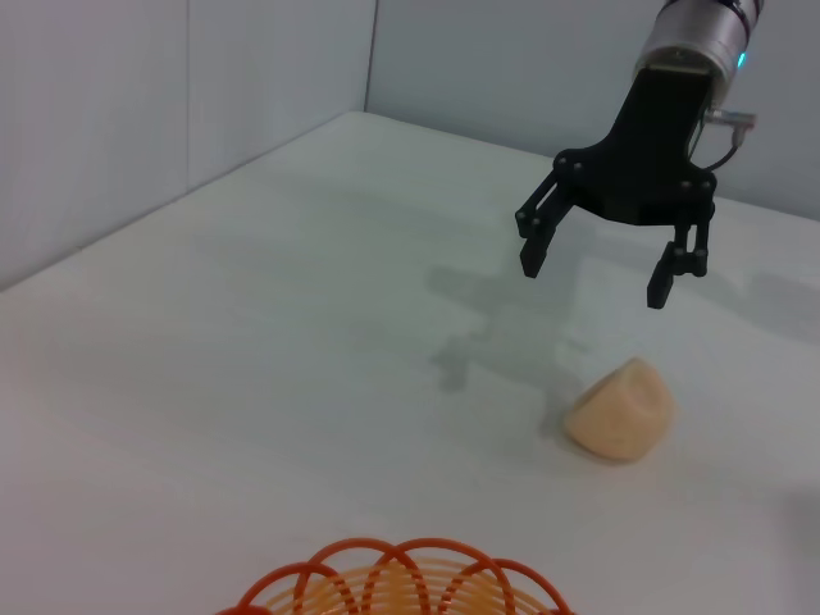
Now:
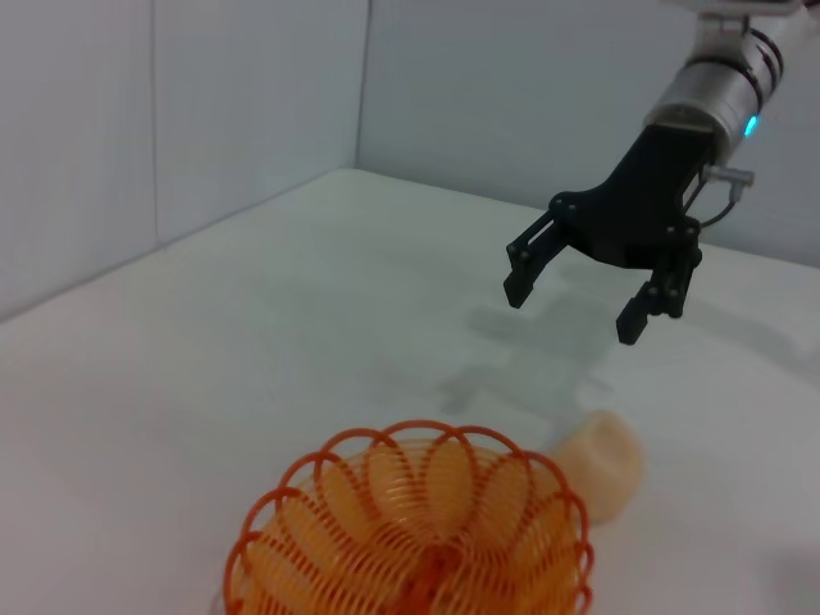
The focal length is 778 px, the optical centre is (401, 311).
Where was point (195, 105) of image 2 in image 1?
[224, 49]
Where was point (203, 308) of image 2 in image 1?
[239, 253]
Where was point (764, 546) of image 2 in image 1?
[777, 482]
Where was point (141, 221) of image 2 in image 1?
[173, 165]
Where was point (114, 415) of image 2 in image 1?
[175, 358]
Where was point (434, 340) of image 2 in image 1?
[462, 288]
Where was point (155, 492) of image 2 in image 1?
[227, 431]
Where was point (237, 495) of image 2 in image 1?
[302, 434]
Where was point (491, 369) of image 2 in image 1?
[518, 317]
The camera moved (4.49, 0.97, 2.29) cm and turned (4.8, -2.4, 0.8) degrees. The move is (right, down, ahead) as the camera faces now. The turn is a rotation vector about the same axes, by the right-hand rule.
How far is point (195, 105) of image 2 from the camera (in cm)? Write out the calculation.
Match in image 1: (224, 49)
Lens distortion: small
Corrected for the turn = (224, 49) rotated by (-4.8, 2.4, -0.8) degrees = (259, 124)
Disparity in x = 259 − 195 = 64 px
Pixels from centre = 259 − 401 = -142 px
Depth = (focal length × move right − pixels from centre × move ahead) ÷ disparity = (778 × 4.49 − (-142) × 2.29) ÷ 64 = (3493.22 − (-325.18)) ÷ 64 = 3818.4 ÷ 64 = 59.7 cm
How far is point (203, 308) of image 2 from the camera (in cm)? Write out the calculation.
Match in image 1: (239, 253)
Lens distortion: small
Corrected for the turn = (239, 253) rotated by (-4.8, 2.4, -0.8) degrees = (273, 321)
Disparity in x = 273 − 203 = 70 px
Pixels from centre = 273 − 401 = -128 px
Depth = (focal length × move right − pixels from centre × move ahead) ÷ disparity = (778 × 4.49 − (-128) × 2.29) ÷ 70 = (3493.22 − (-293.12)) ÷ 70 = 3786.34 ÷ 70 = 54.1 cm
